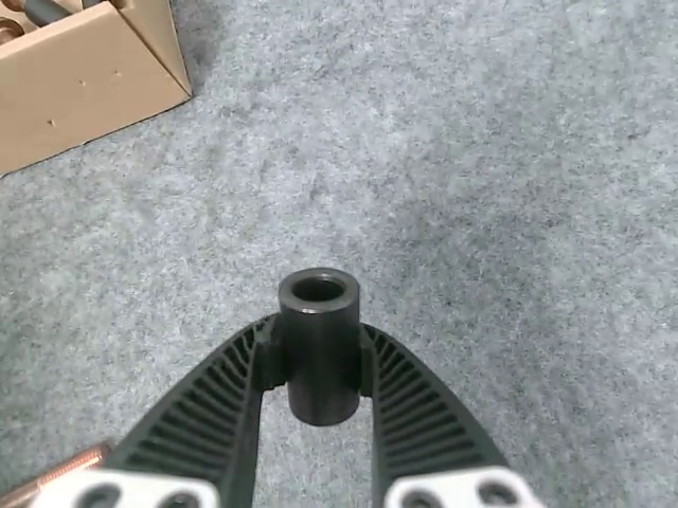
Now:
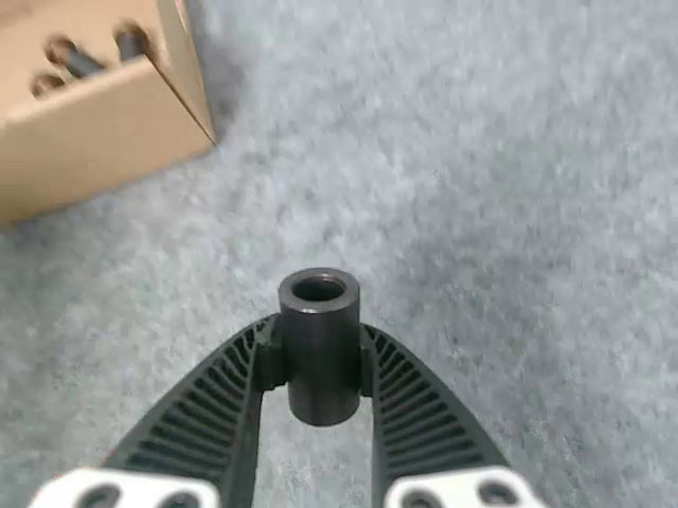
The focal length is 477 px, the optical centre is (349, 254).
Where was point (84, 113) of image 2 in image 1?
[43, 62]
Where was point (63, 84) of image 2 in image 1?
[23, 33]
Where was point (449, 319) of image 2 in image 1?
[443, 281]
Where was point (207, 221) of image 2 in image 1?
[185, 180]
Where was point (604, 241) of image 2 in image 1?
[606, 197]
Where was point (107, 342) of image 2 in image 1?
[84, 309]
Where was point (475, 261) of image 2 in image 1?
[471, 220]
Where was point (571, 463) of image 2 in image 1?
[565, 424]
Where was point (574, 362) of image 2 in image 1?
[571, 323]
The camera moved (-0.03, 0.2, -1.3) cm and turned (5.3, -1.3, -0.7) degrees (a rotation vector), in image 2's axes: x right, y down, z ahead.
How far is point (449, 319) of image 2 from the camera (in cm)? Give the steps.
In image 1: (443, 281)
Lens distortion: small
Without the rotation = (443, 281) rotated by (-5.3, 1.3, 0.7) degrees = (455, 327)
Shift in y = 327 - 319 = 8 px, too small to triangulate
Depth ≈ 22.4 cm
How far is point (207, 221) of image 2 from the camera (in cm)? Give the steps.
In image 1: (185, 180)
Lens distortion: small
Without the rotation = (185, 180) rotated by (-5.3, 1.3, 0.7) degrees = (199, 223)
Shift in x = 199 - 207 = -8 px, too small to triangulate
Depth ≈ 26.7 cm
